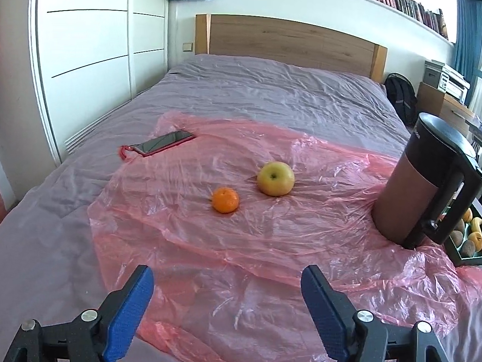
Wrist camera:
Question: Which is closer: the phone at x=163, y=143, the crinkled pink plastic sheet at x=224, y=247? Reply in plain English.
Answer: The crinkled pink plastic sheet, it seems.

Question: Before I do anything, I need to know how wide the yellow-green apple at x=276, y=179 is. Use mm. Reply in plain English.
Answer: Close to 73 millimeters.

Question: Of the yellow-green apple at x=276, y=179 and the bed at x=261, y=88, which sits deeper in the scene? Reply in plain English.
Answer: It would be the bed.

